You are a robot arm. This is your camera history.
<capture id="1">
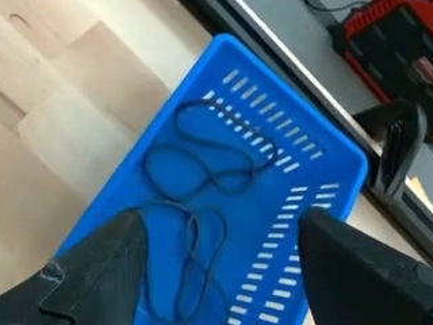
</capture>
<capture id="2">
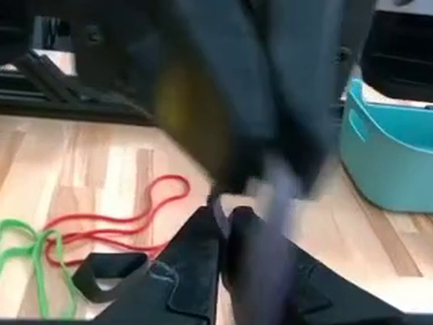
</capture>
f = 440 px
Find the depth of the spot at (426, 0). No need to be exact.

Maybe 12 centimetres.

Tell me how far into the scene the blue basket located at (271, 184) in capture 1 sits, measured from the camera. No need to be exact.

Looks like 29 centimetres.

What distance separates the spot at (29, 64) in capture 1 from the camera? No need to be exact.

The spot at (29, 64) in capture 1 sits about 24 centimetres away.

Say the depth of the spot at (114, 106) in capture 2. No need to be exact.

Roughly 48 centimetres from the viewpoint.

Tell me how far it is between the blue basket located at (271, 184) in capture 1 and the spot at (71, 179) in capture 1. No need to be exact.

That's roughly 12 centimetres.

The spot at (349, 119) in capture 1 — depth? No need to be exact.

Somewhere near 33 centimetres.

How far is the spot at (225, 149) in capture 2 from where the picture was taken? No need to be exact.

Somewhere near 6 centimetres.

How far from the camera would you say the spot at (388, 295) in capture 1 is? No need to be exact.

Maybe 7 centimetres.

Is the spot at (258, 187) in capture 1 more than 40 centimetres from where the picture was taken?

no

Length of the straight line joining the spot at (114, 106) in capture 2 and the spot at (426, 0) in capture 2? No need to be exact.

Around 40 centimetres, point to point.

